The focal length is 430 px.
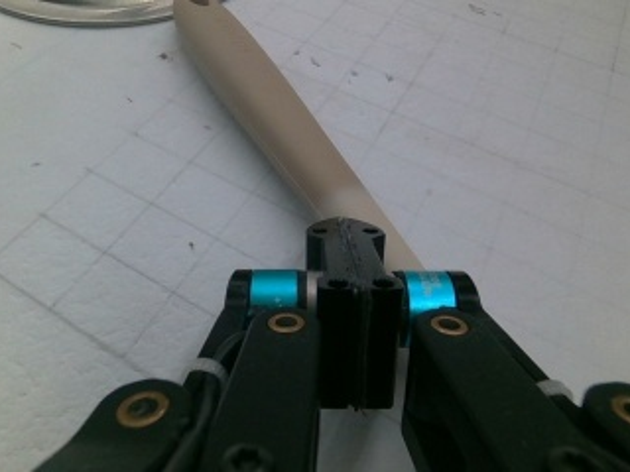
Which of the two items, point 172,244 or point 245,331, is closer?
point 245,331

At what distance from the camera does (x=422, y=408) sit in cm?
6.8

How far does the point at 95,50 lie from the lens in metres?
0.165

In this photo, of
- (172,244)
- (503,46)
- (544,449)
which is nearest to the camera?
(544,449)

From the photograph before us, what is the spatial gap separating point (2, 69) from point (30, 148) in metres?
0.046

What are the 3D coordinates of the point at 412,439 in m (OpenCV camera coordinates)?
(0.017, 0.035, 0.074)

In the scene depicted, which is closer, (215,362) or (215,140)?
(215,362)

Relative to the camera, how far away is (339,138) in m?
0.150

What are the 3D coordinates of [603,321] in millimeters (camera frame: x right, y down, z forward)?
(80, 24, 121)

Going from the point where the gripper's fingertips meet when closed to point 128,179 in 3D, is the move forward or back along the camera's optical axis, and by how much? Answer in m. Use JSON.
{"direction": "forward", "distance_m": 0.018}

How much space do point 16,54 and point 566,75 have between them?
0.727 feet

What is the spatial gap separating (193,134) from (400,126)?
7.3cm

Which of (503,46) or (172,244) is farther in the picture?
(503,46)

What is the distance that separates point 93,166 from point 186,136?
31mm

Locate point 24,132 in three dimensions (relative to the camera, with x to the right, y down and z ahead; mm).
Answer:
(-97, -35, 138)

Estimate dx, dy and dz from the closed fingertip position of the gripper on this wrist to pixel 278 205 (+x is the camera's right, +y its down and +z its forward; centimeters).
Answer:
(-1.7, -1.7, 1.7)

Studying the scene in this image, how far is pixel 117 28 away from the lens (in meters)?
0.173

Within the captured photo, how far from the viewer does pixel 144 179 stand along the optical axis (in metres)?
0.132

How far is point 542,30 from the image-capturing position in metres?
0.201

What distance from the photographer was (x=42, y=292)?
10.9 centimetres

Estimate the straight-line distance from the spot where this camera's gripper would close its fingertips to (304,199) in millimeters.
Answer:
22

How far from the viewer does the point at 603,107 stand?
0.569 ft

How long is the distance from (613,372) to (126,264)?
132mm

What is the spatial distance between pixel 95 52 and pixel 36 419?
13.6 centimetres

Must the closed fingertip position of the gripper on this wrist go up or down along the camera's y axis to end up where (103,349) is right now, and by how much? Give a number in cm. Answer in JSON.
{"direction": "down", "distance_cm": 2.0}

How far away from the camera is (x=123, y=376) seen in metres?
0.100

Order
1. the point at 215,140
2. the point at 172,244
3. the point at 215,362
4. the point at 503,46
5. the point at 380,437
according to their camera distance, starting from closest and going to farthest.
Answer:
the point at 215,362 → the point at 380,437 → the point at 172,244 → the point at 215,140 → the point at 503,46
